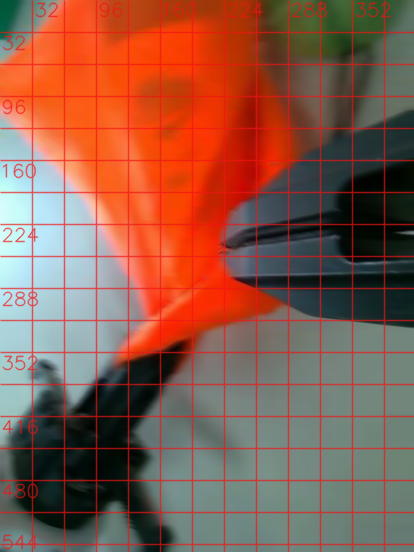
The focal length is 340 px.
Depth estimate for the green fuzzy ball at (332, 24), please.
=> 139 millimeters.
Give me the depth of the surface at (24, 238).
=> 329 millimeters.
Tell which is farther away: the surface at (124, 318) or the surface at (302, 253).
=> The surface at (124, 318).
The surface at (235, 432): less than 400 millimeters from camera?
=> Yes.
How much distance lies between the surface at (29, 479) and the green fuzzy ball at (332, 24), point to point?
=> 230 millimeters.
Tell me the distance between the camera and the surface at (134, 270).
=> 194 millimeters.
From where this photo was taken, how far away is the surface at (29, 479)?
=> 146 millimeters.
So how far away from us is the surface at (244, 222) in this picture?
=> 76 millimeters.
